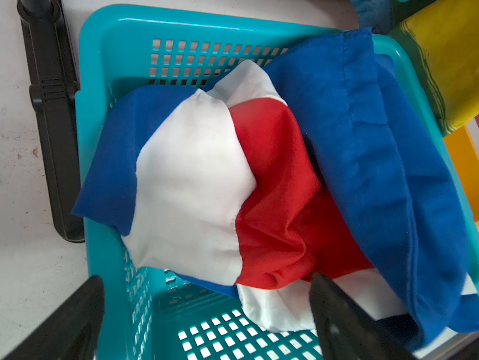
### Check the wrist cam and decide if the hand goes up or down to aim at the teal basket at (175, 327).
A) down
B) up
A) down

### how much to nudge the hand left or right for the teal basket
A) left by 28 mm
B) right by 28 mm
A) left by 28 mm

### remaining gripper advance to the teal basket?
A) 62 mm
B) 29 mm
A) 62 mm

